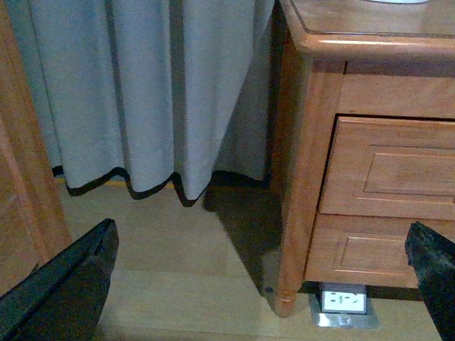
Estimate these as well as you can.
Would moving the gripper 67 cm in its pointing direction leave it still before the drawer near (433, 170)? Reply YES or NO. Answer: NO
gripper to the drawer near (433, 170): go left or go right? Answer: right
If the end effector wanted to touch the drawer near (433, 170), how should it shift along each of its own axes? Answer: right 24.9 cm, then down 16.9 cm, then forward 30.6 cm
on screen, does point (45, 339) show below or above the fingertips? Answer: below
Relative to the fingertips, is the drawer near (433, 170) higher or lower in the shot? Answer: higher
